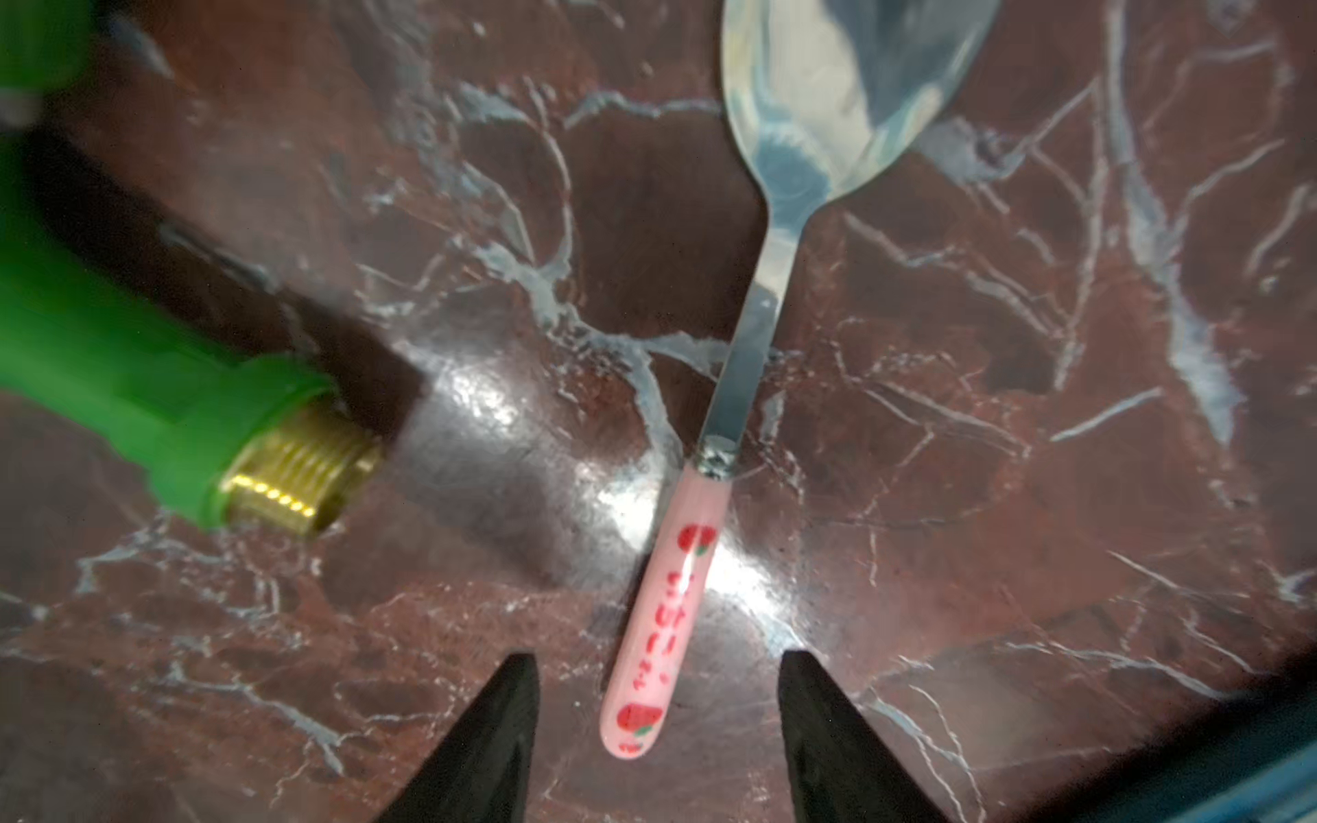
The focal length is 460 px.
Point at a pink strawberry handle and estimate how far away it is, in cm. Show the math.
Position in the image: (647, 666)
Endpoints: (634, 605), (693, 623)
Size in pixels = √((693 − 634)² + (623 − 605)²) = 62 px
True size ≈ 1.3 cm
Distance = focal length × true size ÷ size in pixels = 460 × 1.3 ÷ 62 = 9.6 cm
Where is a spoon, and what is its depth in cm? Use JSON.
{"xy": [852, 107], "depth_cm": 6.2}
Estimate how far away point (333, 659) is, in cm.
11.7
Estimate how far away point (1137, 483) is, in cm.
10.2
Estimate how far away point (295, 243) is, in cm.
7.8
